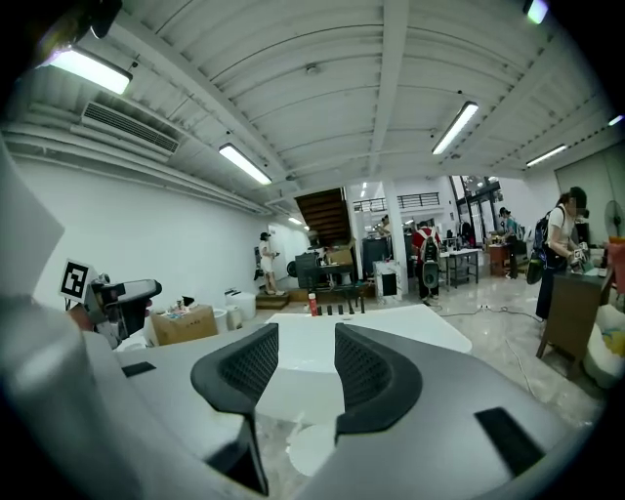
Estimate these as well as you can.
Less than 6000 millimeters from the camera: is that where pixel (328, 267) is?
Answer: Yep
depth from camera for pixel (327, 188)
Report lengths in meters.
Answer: 3.215 meters
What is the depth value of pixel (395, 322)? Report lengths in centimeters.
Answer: 96.8 centimeters
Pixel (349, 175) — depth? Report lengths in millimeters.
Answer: 3023 millimeters
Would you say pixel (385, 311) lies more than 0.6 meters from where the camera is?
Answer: Yep
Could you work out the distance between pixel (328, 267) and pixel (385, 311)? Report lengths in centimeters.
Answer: 159.3 centimeters
